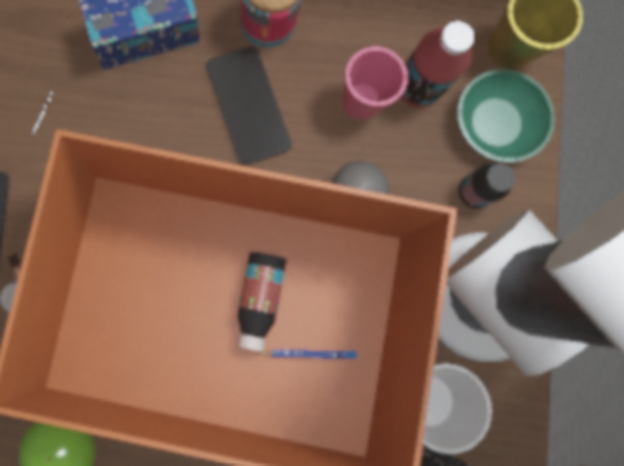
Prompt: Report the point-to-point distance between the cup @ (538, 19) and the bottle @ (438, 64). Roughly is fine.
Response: about 20 cm

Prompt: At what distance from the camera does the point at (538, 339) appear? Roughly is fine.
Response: about 77 cm

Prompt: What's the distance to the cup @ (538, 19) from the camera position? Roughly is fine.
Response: about 98 cm

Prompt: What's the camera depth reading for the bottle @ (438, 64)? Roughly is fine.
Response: about 86 cm

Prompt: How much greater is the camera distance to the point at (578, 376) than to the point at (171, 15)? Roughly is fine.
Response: about 105 cm

